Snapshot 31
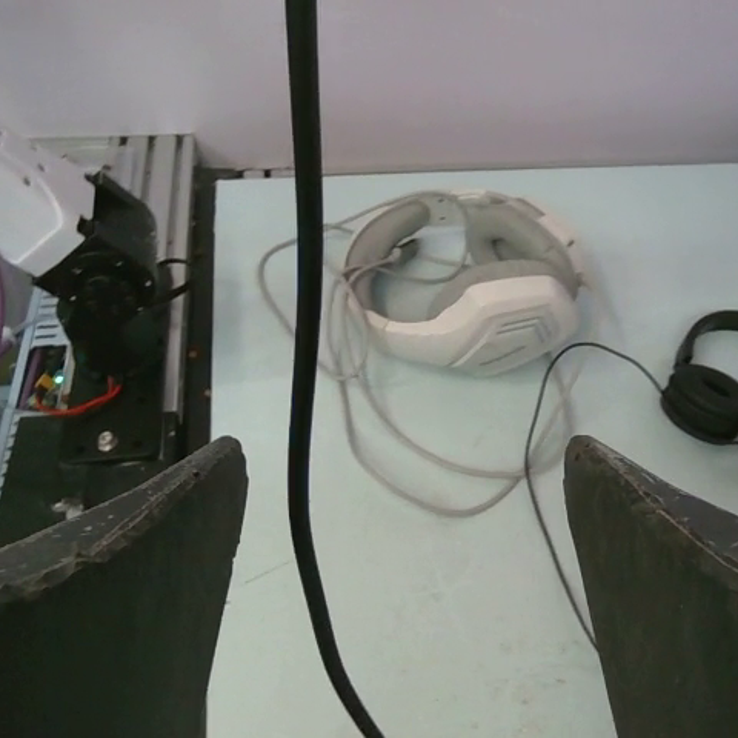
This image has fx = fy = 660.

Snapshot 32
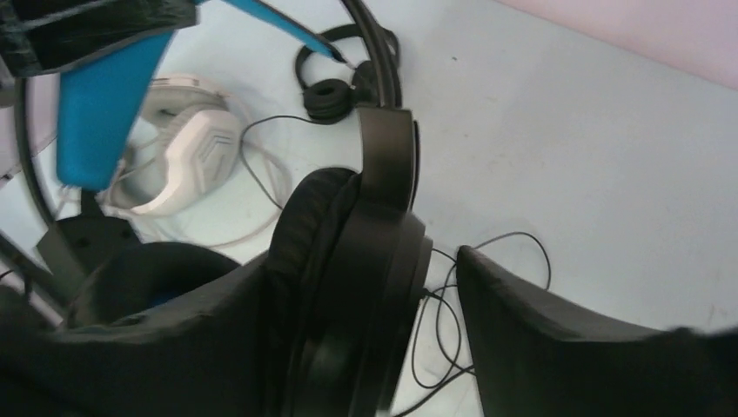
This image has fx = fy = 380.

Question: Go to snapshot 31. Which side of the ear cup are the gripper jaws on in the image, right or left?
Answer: left

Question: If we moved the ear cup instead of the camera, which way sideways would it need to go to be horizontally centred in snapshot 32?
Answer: right

